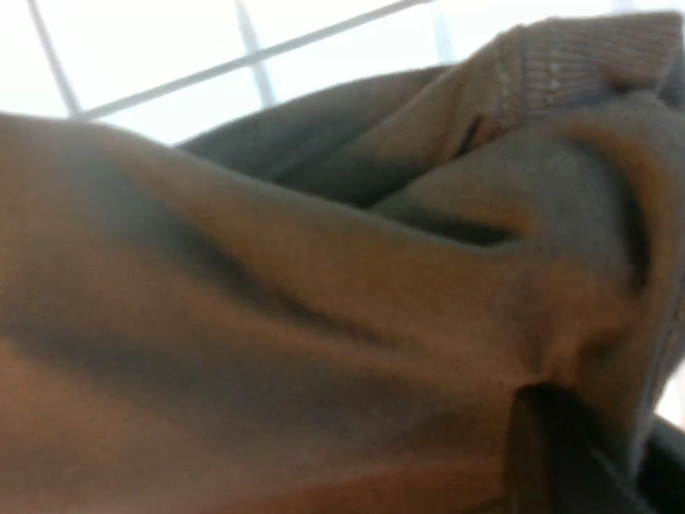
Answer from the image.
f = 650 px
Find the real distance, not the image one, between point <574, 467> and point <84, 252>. 10.7 centimeters
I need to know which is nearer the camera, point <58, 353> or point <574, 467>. point <574, 467>
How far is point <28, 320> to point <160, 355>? 3.2 centimeters
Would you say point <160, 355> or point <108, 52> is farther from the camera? point <108, 52>
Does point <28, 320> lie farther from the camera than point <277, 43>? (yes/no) no
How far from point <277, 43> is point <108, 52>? 5.0 centimeters
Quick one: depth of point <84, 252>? 14.0 centimeters
